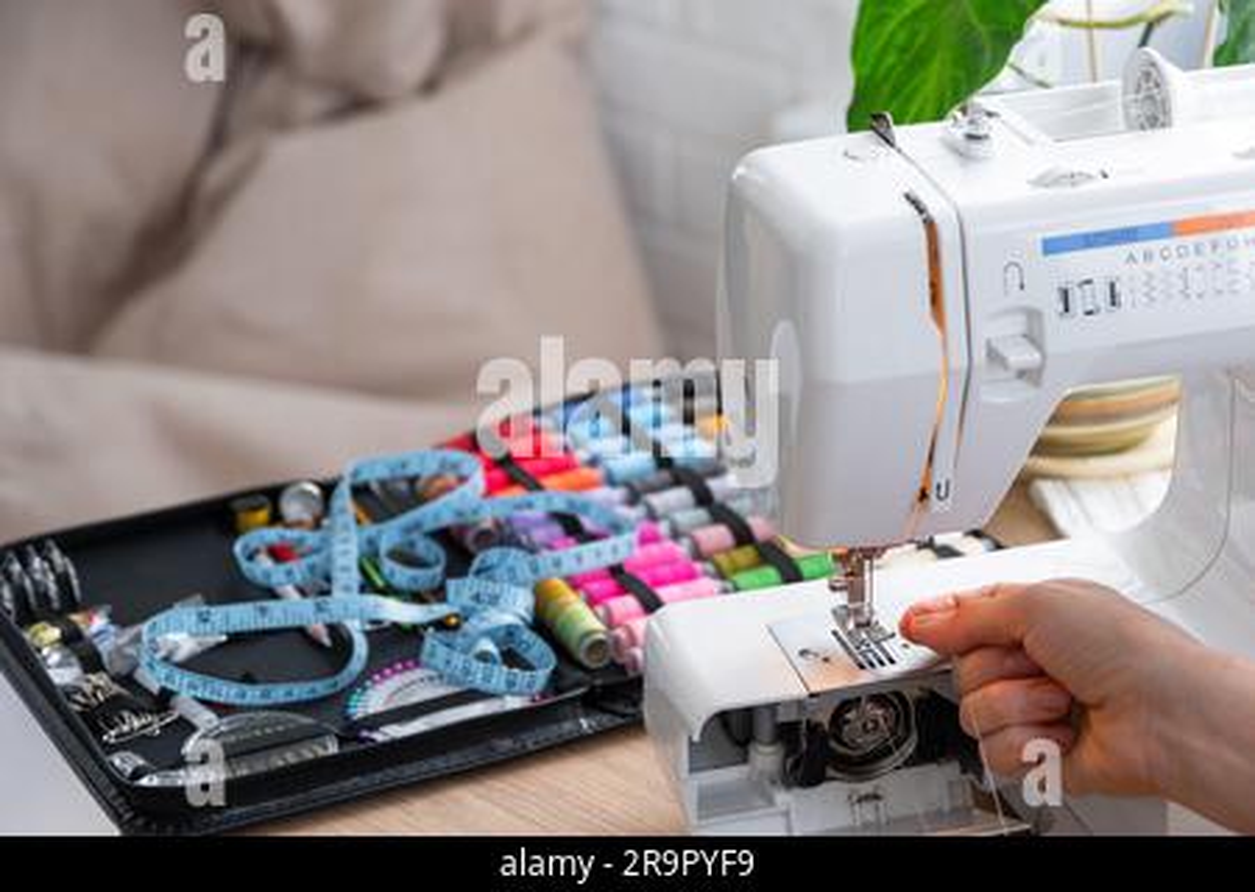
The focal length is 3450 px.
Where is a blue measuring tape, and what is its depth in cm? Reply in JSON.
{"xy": [425, 570], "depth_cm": 163.2}
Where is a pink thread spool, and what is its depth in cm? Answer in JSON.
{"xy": [667, 595], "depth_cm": 158.9}
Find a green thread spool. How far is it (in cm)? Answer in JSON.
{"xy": [773, 575], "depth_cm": 159.7}
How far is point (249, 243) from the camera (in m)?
1.94
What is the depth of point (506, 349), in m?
1.93
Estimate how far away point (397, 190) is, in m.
1.94
